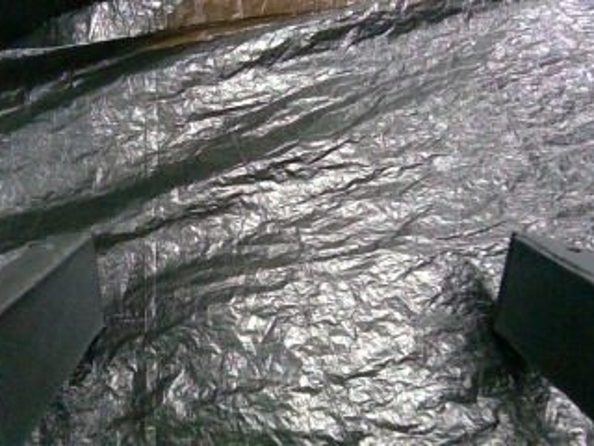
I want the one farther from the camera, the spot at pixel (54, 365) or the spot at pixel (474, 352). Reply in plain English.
As for the spot at pixel (54, 365) and the spot at pixel (474, 352), the farther away is the spot at pixel (474, 352).
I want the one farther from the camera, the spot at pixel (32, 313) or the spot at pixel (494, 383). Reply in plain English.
As for the spot at pixel (32, 313) and the spot at pixel (494, 383), the farther away is the spot at pixel (494, 383).
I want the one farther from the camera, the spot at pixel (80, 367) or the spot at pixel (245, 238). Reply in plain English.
As for the spot at pixel (80, 367) and the spot at pixel (245, 238), the farther away is the spot at pixel (245, 238).
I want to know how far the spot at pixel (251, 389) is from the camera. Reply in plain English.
Measured from the camera, the spot at pixel (251, 389) is 3.5 inches away.
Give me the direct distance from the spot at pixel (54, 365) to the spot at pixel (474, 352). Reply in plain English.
distance from the spot at pixel (54, 365) to the spot at pixel (474, 352) is roughly 3.2 inches
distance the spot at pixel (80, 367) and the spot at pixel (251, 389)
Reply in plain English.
The real-world distance between the spot at pixel (80, 367) and the spot at pixel (251, 389) is approximately 1.5 inches.
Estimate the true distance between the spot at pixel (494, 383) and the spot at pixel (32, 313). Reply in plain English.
The actual distance between the spot at pixel (494, 383) and the spot at pixel (32, 313) is close to 3.6 inches.
